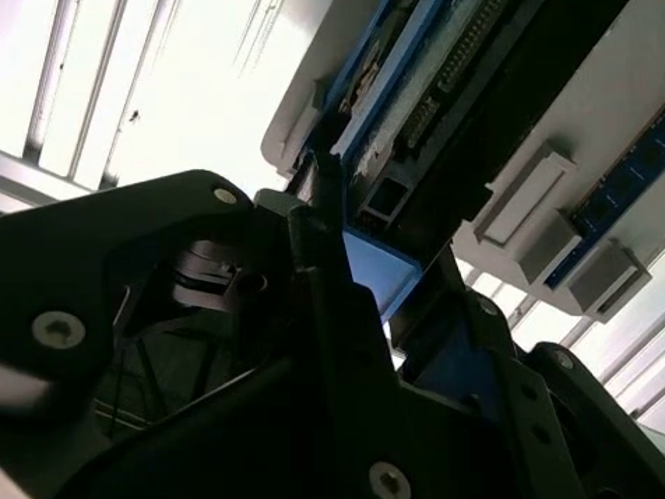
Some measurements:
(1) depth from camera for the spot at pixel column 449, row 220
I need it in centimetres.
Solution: 11.5
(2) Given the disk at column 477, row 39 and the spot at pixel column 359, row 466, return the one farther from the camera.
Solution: disk at column 477, row 39
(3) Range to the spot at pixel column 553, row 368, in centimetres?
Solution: 11.3
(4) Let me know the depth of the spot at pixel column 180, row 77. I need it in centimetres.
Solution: 26.0
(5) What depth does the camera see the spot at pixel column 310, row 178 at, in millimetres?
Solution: 135
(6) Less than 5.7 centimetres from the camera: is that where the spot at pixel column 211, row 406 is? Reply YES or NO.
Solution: NO
